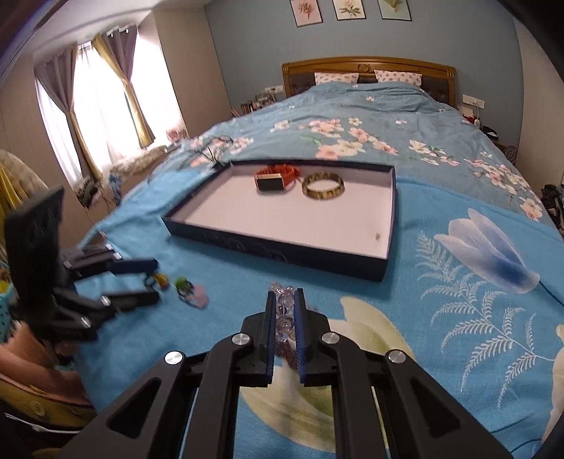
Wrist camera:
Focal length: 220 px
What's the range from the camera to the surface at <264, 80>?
I'd estimate 2060 mm.
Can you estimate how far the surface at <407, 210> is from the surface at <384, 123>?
Straight line: 812 mm.
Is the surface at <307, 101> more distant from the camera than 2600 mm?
no
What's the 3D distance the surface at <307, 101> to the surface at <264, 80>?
1198 mm
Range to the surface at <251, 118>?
Maybe 1221 mm.
